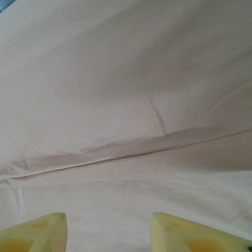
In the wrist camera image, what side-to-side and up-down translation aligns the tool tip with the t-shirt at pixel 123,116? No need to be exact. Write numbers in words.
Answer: Right: one centimetre, then up: two centimetres
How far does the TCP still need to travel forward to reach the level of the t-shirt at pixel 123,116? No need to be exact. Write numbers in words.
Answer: Six centimetres
